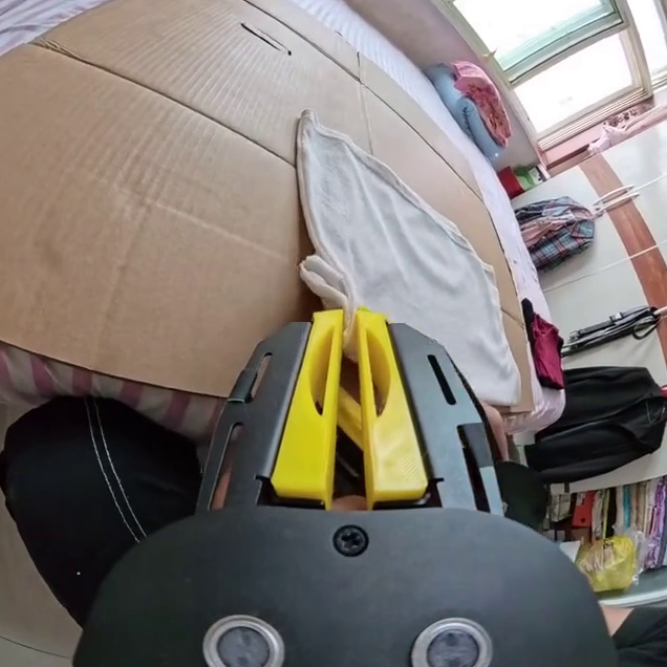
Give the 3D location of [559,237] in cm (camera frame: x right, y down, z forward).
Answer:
(233.8, -95.8, 240.3)

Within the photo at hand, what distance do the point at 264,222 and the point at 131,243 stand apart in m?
0.17

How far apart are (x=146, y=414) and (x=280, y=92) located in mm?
613

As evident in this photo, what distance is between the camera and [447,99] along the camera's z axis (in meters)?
1.88

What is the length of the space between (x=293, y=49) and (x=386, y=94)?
0.49m

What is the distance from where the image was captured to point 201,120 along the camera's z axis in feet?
1.09

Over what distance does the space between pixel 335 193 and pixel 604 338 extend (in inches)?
118.73

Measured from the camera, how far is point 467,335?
0.66 m

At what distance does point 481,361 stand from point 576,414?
2.31 m

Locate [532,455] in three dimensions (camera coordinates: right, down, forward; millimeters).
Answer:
(1804, 1151, 2216)

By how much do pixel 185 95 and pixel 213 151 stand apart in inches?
4.82

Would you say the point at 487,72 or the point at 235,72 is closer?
the point at 235,72

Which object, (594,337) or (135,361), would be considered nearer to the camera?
(135,361)

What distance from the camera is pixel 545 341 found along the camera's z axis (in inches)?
50.81

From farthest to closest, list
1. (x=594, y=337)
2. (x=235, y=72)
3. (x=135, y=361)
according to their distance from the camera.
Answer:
1. (x=594, y=337)
2. (x=235, y=72)
3. (x=135, y=361)

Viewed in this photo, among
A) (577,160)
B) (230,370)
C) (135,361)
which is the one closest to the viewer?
(135,361)

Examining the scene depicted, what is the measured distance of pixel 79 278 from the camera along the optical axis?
8.06 inches

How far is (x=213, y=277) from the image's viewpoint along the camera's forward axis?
30.0cm

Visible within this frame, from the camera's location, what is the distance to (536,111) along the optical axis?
2.59 meters

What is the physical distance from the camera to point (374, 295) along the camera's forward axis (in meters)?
0.45

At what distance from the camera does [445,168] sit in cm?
104.8

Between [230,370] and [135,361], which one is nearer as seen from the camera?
[135,361]

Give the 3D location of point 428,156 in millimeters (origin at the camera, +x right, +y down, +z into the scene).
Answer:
(359, -667, 960)
